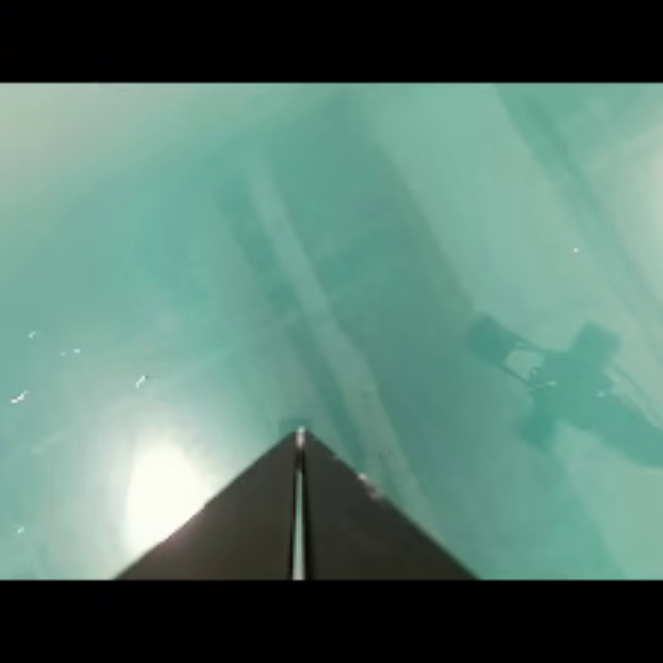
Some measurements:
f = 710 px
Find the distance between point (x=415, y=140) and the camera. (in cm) 47 centimeters
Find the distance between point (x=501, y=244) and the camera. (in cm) 46 centimeters
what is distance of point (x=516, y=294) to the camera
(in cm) 45 centimeters
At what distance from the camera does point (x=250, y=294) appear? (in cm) 46 centimeters
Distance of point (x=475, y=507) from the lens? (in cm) 43 centimeters
